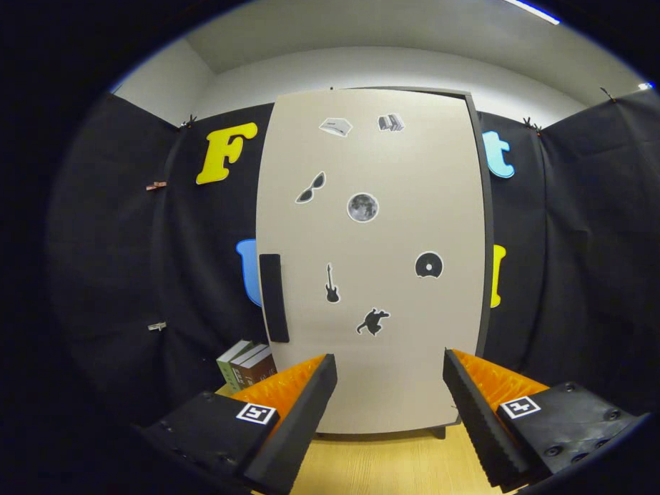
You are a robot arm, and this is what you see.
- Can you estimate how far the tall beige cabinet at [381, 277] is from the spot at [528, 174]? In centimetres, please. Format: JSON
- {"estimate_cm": 112.5}
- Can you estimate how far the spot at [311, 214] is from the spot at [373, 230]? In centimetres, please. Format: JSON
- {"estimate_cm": 8.7}
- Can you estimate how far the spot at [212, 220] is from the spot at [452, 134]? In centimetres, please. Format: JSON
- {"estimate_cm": 89.6}
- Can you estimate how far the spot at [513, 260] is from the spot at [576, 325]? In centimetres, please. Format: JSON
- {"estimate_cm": 49.0}
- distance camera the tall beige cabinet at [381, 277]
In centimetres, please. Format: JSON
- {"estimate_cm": 30.3}
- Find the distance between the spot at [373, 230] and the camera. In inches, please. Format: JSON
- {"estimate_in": 12.0}
